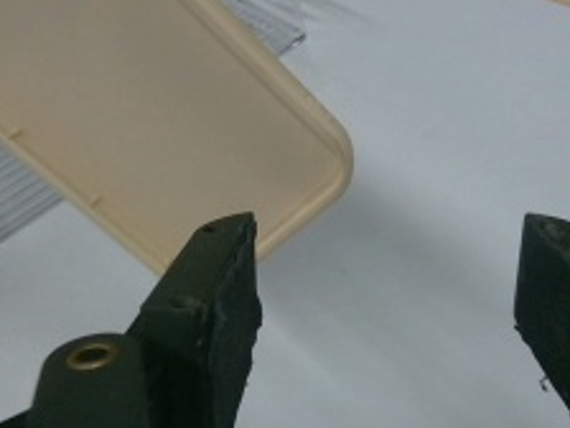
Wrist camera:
[request] Order the spot at pixel x=441, y=113 and the spot at pixel x=311, y=133 by distance to the camera: which is closest?
[reply] the spot at pixel x=311, y=133
[request] From this vantage point, how far off is the spot at pixel x=72, y=136?
[reply] approx. 18.5 centimeters
[request] Are the camera and the spot at pixel x=326, y=225 separated by more than 37 centimeters? True or false?
[reply] false
[request] How far does the spot at pixel x=179, y=401 lie from the point of view of this shot?
[reply] approx. 6.7 centimeters
[request] I want to know how far the spot at pixel x=360, y=24 is from the camera.
[reply] approx. 37.6 centimeters
[request] How far does the spot at pixel x=494, y=271 lie from the point of view of this shot?
[reply] approx. 23.5 centimeters
[request] Distance of the spot at pixel x=441, y=113 relative to the spot at pixel x=179, y=401?
[reply] approx. 27.0 centimeters
